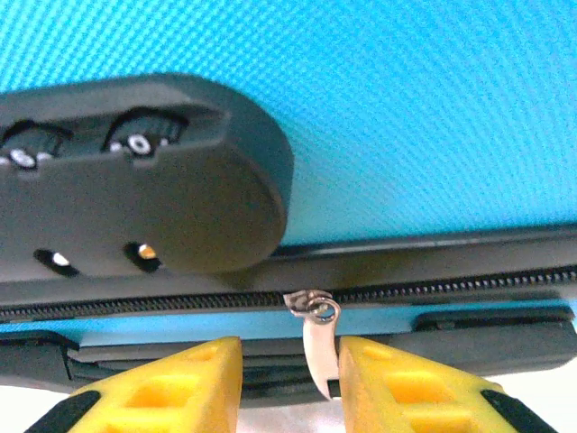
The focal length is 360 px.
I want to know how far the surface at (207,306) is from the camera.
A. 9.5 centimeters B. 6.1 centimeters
A.
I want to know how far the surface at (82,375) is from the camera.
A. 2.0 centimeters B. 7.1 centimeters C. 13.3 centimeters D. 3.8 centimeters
C.
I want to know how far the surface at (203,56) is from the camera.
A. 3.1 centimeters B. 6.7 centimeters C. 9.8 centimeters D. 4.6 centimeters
D.
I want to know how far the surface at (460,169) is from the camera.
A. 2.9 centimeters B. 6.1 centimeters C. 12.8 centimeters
B.
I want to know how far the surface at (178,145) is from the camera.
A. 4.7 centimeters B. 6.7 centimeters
A.
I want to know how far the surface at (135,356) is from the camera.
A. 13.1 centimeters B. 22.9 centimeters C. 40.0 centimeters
A.
